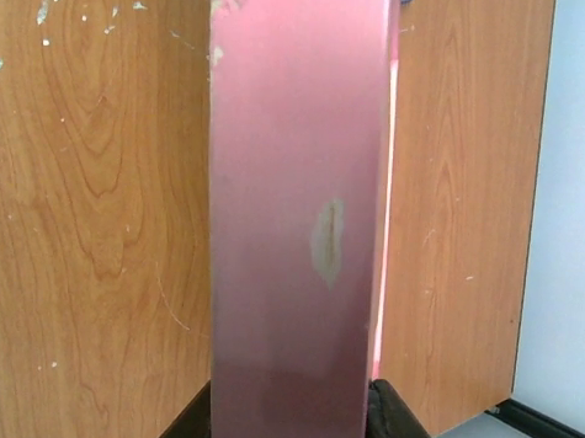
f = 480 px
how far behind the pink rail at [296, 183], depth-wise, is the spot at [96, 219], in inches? 10.8 inches
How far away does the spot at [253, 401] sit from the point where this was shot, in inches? 2.7 inches
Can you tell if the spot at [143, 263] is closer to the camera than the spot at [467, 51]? yes
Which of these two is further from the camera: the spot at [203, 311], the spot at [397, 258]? the spot at [397, 258]
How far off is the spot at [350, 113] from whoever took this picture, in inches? 2.4 inches
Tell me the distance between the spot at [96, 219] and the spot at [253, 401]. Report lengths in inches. 11.9 inches
